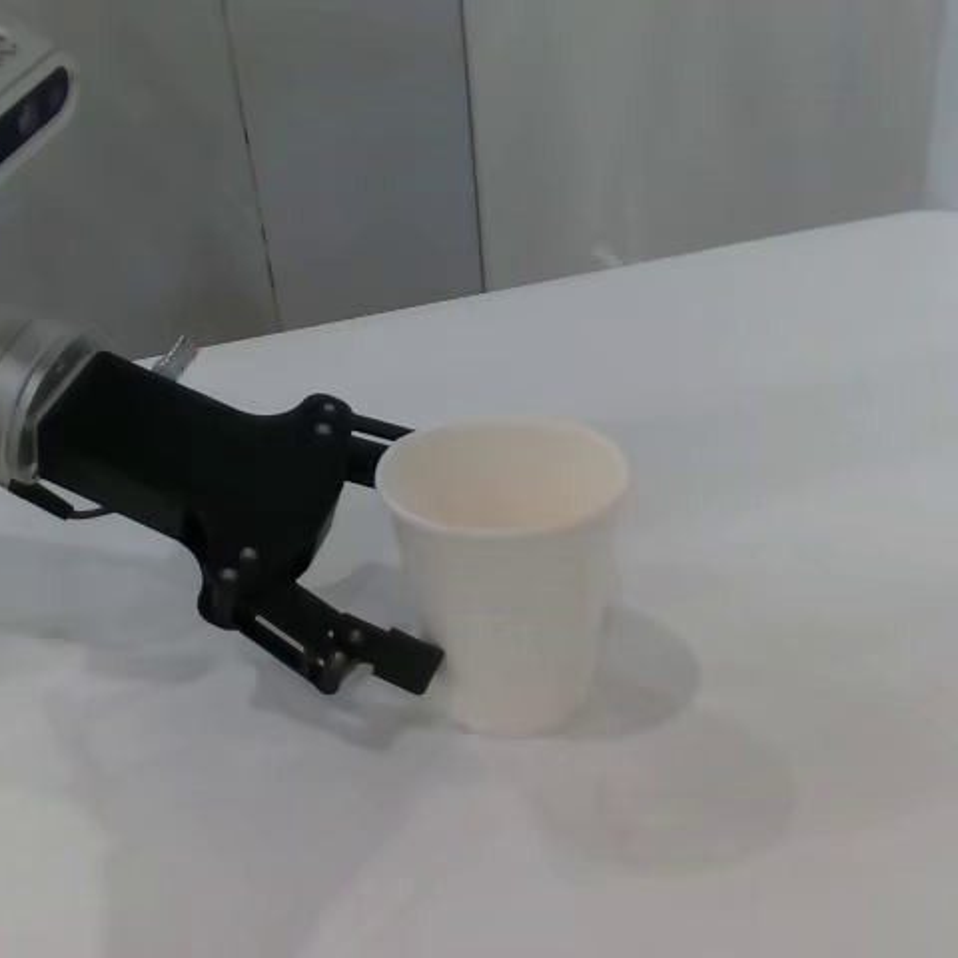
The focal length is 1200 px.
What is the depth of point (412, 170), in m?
1.712
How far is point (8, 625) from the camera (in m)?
0.475
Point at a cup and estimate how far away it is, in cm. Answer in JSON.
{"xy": [509, 569], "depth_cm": 34.4}
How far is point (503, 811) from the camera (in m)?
0.362
